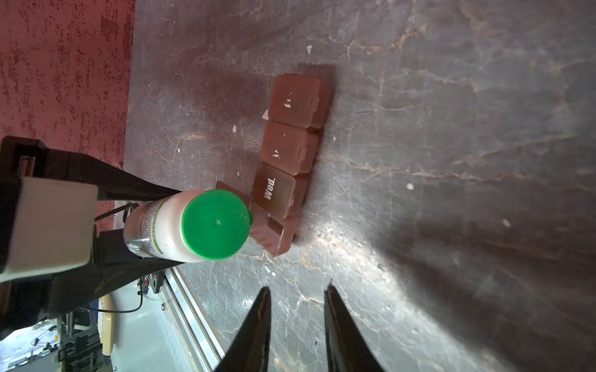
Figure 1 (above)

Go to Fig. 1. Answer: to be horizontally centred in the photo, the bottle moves right.
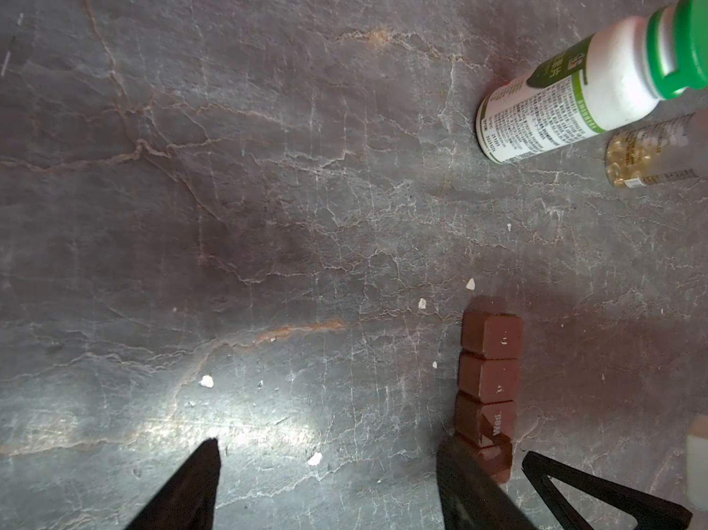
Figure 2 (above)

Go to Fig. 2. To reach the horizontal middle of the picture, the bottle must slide left.
